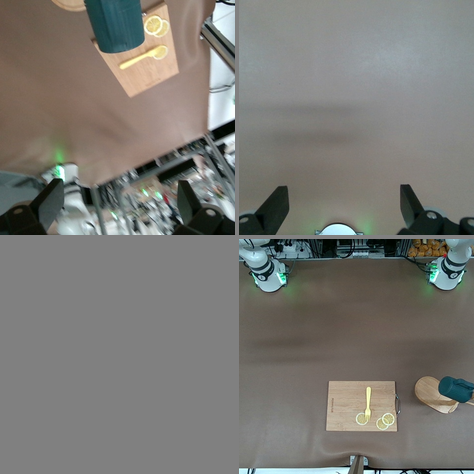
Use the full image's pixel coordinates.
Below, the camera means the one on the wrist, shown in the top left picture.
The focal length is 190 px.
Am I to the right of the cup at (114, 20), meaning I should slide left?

Yes

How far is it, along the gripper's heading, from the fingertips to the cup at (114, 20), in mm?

94 mm

